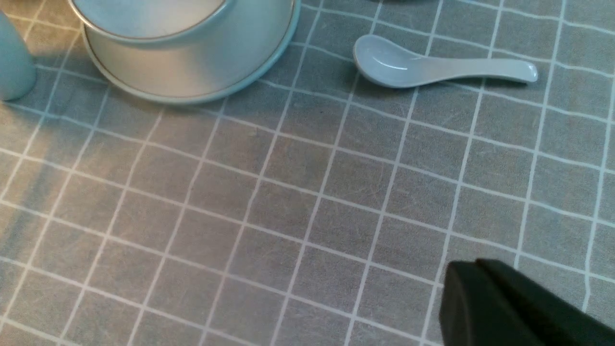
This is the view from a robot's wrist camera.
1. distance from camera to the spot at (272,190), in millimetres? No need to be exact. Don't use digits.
three hundred thirty millimetres
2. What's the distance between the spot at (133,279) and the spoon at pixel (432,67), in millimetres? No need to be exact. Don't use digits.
two hundred seventy-six millimetres
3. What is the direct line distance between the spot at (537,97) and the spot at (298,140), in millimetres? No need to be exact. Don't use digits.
one hundred eighty-eight millimetres
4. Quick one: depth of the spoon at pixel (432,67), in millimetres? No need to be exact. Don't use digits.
three hundred forty-two millimetres
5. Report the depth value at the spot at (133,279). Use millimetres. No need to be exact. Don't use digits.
three hundred seventeen millimetres
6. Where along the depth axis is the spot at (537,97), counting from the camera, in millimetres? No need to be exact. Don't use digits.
three hundred forty millimetres
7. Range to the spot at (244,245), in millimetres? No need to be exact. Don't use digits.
three hundred twenty millimetres
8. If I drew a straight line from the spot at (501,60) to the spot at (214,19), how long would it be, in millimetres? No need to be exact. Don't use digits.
two hundred sixteen millimetres
